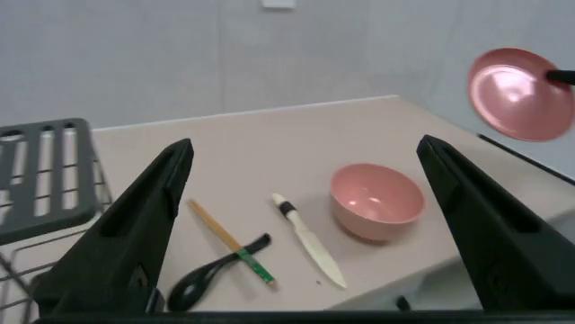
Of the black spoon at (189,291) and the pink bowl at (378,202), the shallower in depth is the black spoon.
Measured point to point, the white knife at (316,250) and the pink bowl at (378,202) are 16 centimetres apart.
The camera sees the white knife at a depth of 43 centimetres.
